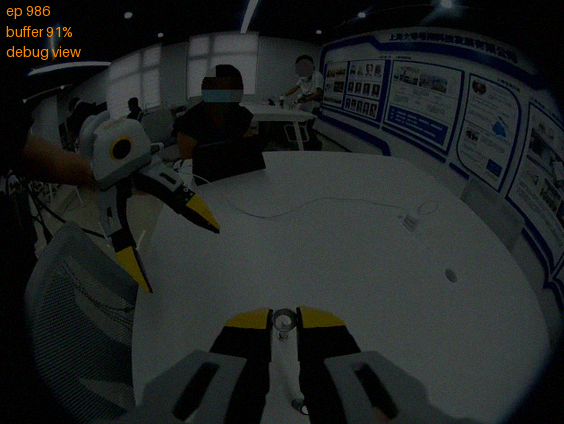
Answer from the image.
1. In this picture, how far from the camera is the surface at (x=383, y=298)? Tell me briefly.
24.6 cm.
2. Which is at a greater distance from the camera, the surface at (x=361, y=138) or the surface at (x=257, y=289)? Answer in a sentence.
The surface at (x=361, y=138) is further away.
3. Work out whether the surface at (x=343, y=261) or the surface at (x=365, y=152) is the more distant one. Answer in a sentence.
The surface at (x=365, y=152) is the more distant one.
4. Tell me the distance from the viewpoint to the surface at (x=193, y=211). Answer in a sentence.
It's about 19.3 cm away.
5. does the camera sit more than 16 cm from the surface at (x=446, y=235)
yes
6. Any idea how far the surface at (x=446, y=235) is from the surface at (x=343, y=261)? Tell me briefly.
Close to 36.8 cm.
